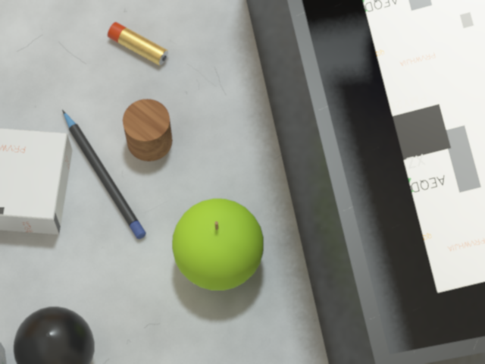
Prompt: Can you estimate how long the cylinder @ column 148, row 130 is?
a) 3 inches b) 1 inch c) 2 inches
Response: c

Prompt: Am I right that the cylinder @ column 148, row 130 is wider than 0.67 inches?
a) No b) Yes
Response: b

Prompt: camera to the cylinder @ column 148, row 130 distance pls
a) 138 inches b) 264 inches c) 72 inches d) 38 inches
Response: d

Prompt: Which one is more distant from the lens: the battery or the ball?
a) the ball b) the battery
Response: b

